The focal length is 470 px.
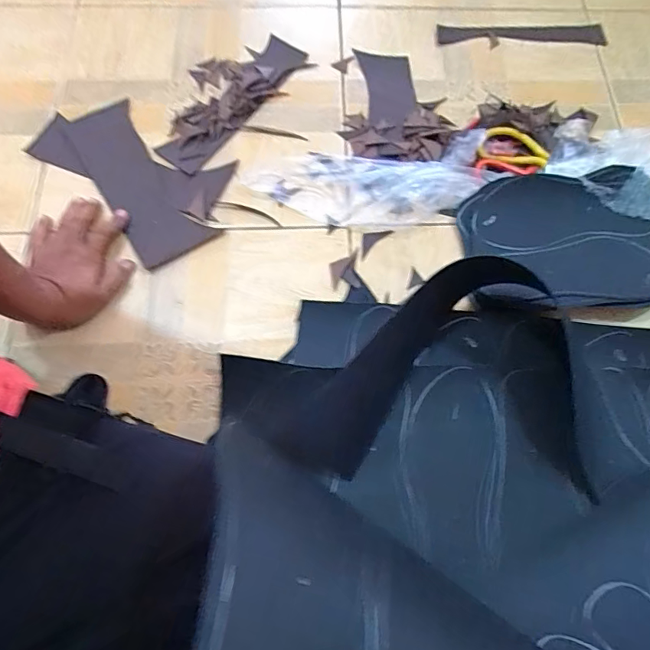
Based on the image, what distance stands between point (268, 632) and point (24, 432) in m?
0.272

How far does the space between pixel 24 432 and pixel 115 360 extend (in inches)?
7.62

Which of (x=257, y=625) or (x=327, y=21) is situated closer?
(x=257, y=625)

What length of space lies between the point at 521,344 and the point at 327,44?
1.774ft

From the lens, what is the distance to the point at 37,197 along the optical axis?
0.645 meters

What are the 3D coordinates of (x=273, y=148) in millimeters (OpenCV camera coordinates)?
(-66, -238, 660)

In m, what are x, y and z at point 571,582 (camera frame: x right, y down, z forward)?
(0.241, 0.250, 0.435)

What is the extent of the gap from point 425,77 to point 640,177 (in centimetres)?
33.3

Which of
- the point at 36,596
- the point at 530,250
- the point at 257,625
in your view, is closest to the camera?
the point at 257,625

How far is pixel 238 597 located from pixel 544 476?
1.331 feet

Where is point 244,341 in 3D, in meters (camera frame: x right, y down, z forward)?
(-0.092, 0.020, 0.564)

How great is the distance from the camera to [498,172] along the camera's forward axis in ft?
1.988

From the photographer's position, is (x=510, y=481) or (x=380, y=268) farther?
(x=380, y=268)

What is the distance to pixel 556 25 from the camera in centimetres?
73.3

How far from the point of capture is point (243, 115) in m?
0.681

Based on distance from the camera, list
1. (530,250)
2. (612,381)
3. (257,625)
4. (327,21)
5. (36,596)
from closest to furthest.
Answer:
(257,625), (36,596), (612,381), (530,250), (327,21)

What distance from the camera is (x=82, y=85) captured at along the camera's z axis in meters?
0.709

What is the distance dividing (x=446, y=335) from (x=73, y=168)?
1.749 feet

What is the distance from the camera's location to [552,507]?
475 mm

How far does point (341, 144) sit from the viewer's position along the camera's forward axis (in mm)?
669

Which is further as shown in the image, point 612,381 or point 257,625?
point 612,381

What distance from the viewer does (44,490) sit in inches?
14.08

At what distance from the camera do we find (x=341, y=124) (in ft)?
2.233
